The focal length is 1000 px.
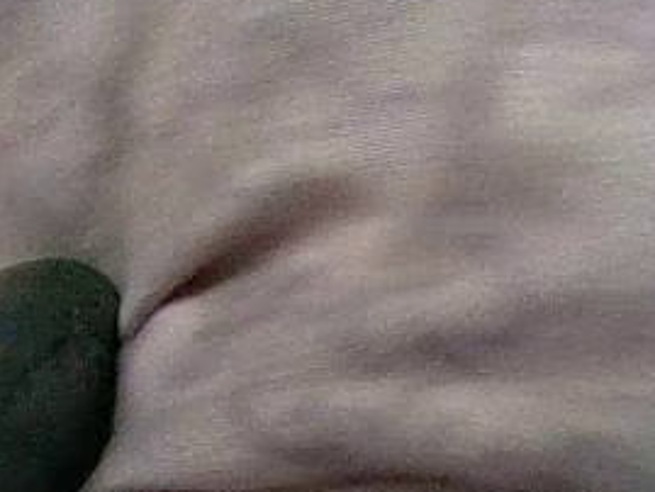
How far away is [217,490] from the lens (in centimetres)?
7.4

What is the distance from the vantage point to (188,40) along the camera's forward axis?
8.9cm

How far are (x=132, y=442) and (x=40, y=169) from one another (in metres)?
0.030

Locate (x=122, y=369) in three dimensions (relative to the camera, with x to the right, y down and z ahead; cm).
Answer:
(-1.8, 1.1, 8.6)

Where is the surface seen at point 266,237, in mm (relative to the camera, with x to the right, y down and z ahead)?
(-5, -1, 83)

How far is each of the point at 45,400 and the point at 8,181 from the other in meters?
0.029

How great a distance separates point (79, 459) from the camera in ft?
0.253

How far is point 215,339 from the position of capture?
0.082m

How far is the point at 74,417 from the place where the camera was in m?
0.077

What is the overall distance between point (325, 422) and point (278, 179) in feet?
0.072

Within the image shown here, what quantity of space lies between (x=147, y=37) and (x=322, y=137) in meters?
0.020

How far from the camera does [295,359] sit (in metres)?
0.077

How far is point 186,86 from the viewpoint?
0.089 metres

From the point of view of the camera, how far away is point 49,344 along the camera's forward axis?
7.8cm

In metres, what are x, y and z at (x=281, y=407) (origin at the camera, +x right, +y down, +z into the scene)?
(-0.003, 0.012, 0.074)

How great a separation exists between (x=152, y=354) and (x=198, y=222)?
0.012 metres

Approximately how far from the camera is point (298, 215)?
0.270 feet
